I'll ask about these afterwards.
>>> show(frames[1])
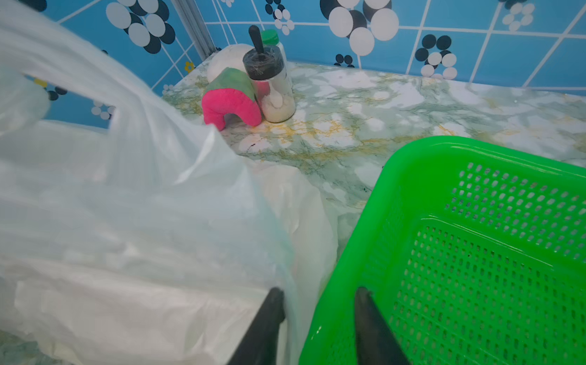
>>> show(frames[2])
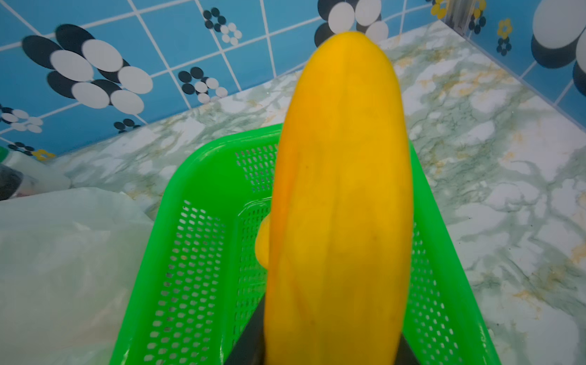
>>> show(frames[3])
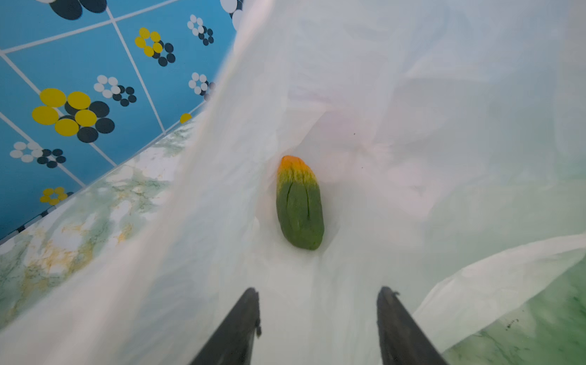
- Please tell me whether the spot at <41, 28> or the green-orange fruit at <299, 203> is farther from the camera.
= spot at <41, 28>
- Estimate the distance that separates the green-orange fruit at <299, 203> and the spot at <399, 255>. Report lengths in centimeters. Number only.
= 11.6
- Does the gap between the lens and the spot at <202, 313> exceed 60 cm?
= no
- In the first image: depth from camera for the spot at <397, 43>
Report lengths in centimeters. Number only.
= 43.0
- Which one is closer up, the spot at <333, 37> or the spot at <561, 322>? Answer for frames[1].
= spot at <561, 322>
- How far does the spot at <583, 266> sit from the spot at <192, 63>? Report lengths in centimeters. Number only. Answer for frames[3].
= 68.3
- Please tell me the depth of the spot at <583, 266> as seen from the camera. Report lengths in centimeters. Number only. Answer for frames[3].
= 19.8
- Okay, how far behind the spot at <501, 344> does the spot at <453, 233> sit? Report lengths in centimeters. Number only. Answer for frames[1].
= 5.8
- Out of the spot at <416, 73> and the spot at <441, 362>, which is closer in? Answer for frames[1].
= spot at <441, 362>
